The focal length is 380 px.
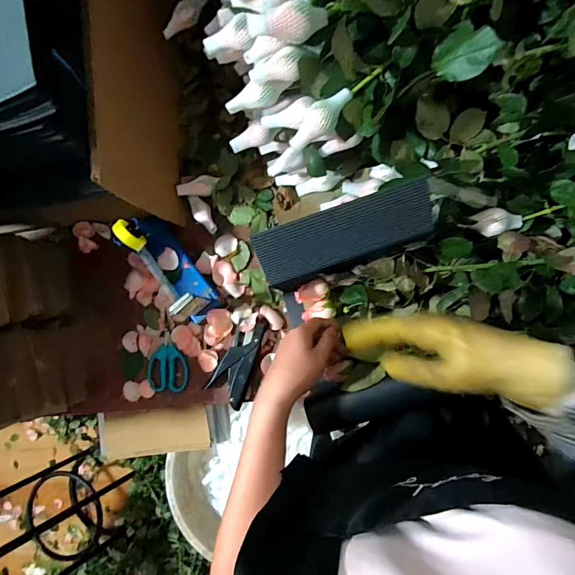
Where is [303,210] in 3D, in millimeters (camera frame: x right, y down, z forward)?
(28, -131, 664)

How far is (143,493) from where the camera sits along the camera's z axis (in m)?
1.412

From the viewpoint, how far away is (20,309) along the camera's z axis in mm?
642

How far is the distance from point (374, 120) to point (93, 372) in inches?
26.49

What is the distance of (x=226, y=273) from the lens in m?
0.688

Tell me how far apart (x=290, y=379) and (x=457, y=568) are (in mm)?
245

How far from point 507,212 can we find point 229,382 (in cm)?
49.9

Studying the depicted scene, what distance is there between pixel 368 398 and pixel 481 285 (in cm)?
19.1

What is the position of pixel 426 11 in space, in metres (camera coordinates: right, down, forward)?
(0.140, -0.275, 0.399)

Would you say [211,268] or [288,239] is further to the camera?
[211,268]

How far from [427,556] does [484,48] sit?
40.8 cm

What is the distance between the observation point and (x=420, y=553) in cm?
22.2

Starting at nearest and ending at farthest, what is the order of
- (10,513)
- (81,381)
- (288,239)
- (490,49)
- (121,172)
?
1. (490,49)
2. (288,239)
3. (121,172)
4. (81,381)
5. (10,513)

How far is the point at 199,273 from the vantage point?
67.5cm

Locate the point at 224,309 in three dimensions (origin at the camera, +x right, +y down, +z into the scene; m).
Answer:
(-0.112, 0.042, 0.676)

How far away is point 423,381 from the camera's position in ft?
1.126

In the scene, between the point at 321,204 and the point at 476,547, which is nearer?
the point at 476,547

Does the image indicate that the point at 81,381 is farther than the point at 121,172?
Yes

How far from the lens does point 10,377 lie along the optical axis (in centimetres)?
58.3

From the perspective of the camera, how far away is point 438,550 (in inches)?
8.63

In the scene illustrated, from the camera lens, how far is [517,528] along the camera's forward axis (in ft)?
0.699

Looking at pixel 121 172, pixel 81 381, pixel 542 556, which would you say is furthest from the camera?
pixel 81 381

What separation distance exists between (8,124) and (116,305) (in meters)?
0.445
